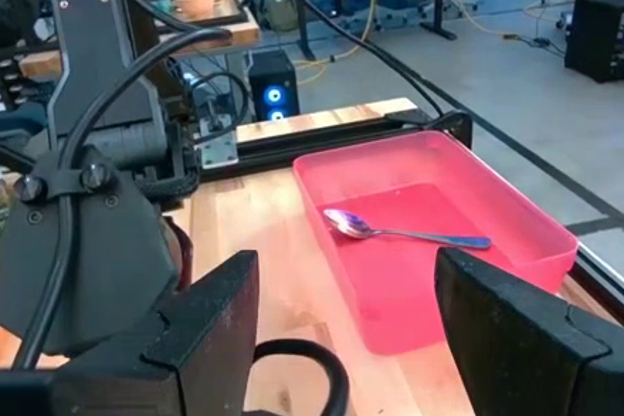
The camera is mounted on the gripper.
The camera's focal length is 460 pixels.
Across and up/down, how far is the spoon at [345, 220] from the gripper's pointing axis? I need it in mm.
right: 19, down: 145

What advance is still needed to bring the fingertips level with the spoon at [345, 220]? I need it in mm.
370

